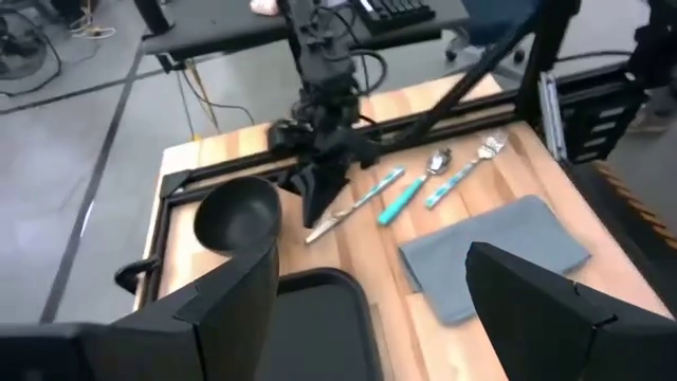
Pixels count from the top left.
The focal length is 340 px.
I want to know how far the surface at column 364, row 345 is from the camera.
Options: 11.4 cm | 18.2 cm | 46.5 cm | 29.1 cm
46.5 cm
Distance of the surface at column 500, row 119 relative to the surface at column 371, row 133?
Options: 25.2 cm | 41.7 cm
25.2 cm
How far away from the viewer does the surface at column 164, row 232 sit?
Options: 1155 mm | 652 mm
652 mm
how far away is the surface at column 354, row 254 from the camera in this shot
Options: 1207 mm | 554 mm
554 mm
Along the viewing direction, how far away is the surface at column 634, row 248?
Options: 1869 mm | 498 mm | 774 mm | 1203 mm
498 mm
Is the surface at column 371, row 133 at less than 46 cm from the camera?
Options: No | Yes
No
